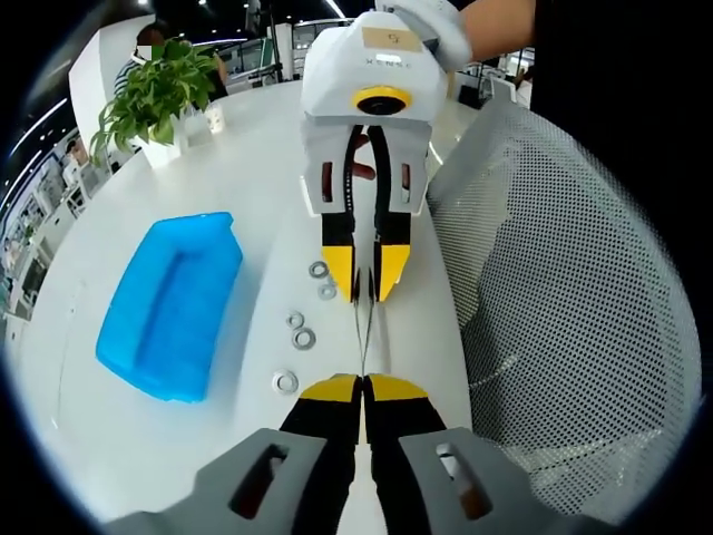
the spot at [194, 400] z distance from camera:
12.2 cm
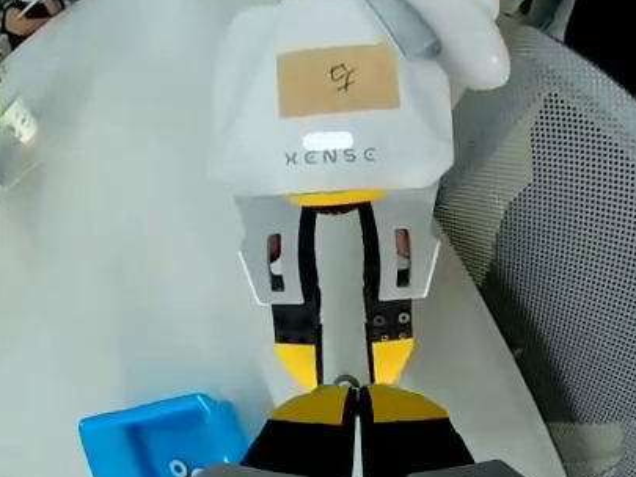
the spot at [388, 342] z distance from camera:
15.4 cm
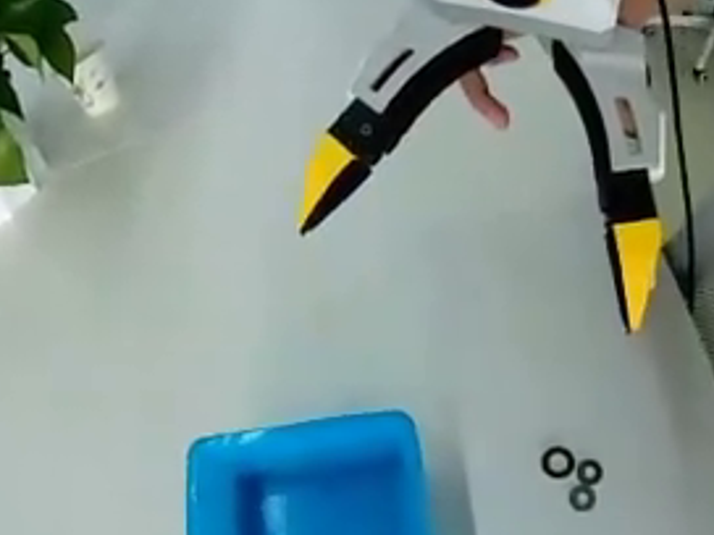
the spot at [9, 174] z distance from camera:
44.8 cm
